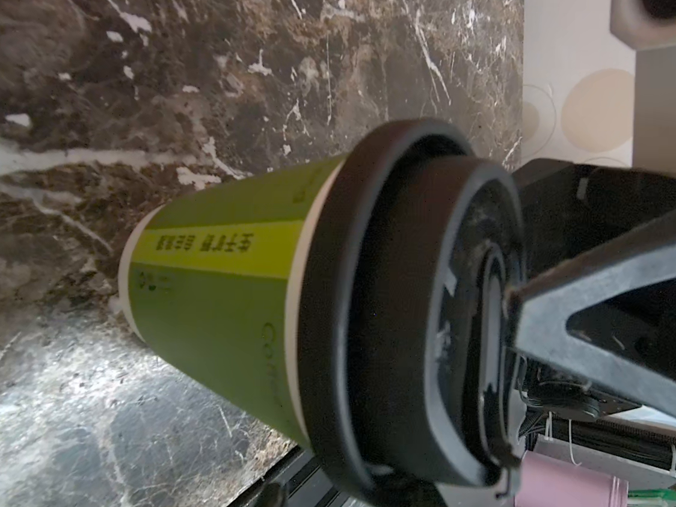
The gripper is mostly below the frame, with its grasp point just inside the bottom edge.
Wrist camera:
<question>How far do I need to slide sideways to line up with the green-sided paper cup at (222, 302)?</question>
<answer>Approximately 0.029 m left.</answer>
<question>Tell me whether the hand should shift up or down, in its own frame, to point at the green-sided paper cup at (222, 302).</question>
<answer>In the end effector's frame, pointing straight at the green-sided paper cup at (222, 302) requires the gripper to move up.</answer>
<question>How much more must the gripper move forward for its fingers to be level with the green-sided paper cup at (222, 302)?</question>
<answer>The green-sided paper cup at (222, 302) is 0.020 m ahead.</answer>
